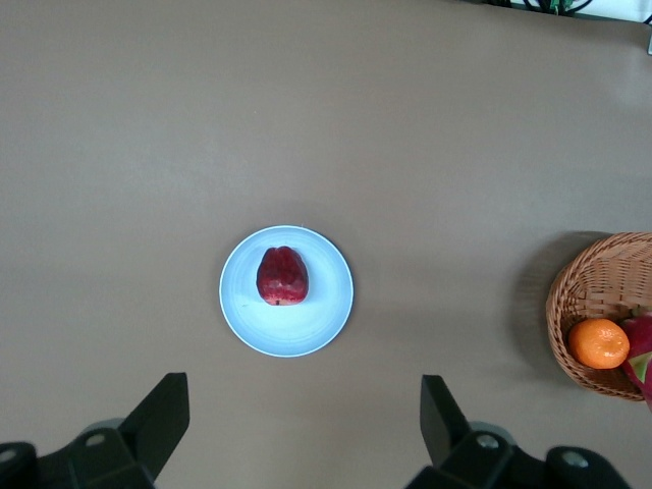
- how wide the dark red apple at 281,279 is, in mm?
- Around 69 millimetres, I'd say.
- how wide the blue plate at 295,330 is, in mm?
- Around 199 millimetres, I'd say.
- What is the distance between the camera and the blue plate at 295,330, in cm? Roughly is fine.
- 61 centimetres.
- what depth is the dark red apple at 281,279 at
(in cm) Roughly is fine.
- Looks like 54 centimetres.
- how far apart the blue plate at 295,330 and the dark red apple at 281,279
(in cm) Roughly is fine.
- About 11 centimetres, straight-line.
